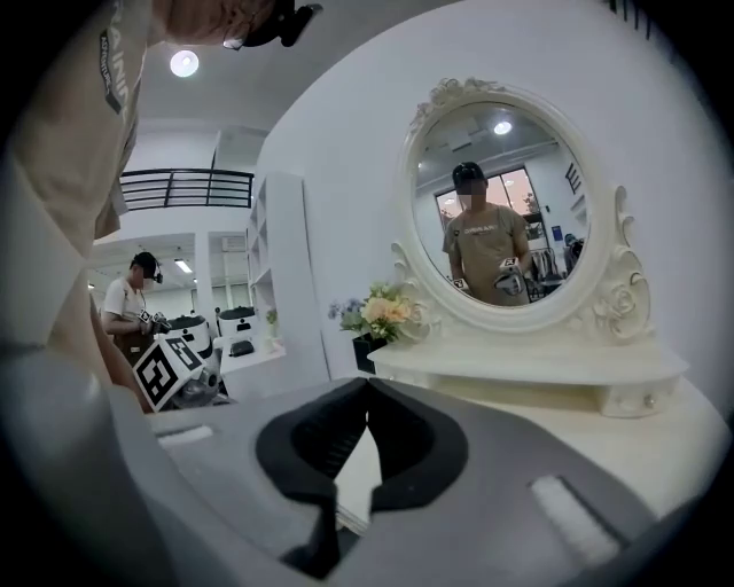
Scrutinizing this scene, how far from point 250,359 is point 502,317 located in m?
1.172

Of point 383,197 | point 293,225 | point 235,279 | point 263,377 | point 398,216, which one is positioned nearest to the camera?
point 398,216

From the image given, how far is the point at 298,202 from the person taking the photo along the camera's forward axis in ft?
3.446

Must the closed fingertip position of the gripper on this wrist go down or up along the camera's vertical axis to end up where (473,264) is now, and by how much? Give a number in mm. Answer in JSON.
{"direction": "up", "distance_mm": 128}

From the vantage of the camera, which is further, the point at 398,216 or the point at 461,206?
the point at 398,216

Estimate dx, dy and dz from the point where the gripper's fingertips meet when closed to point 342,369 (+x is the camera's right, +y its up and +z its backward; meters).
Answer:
(-0.139, -0.396, -0.856)

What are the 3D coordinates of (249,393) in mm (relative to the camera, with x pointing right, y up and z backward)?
(-638, -546, -756)

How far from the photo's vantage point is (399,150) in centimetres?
46.0

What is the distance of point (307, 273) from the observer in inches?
41.96

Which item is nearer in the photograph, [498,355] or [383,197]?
[498,355]

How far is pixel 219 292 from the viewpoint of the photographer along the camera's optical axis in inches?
104.46

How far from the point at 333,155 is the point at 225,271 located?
3202 mm

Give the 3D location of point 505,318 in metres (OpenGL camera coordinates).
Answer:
(0.317, -0.057, -0.335)

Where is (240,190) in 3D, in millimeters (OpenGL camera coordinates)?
(-2473, 1997, -2642)

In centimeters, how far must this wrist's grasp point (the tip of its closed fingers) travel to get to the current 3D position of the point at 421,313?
40.5

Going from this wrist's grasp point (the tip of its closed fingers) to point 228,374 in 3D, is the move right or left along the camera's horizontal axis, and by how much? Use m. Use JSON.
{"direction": "left", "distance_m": 0.707}

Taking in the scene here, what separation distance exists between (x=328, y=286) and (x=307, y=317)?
262mm

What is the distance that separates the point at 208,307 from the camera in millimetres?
2179

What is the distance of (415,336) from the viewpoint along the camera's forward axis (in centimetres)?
50.7

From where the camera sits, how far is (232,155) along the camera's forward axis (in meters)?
2.474

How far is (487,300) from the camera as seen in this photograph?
0.377m

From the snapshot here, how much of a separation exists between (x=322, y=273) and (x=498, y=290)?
2.775 ft

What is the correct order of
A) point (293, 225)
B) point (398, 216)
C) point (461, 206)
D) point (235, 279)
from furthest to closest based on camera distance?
point (235, 279) → point (293, 225) → point (398, 216) → point (461, 206)

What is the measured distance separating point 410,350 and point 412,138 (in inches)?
25.40

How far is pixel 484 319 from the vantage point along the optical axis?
36.8 cm

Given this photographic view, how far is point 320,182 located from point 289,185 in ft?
0.943

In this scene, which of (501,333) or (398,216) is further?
(398,216)
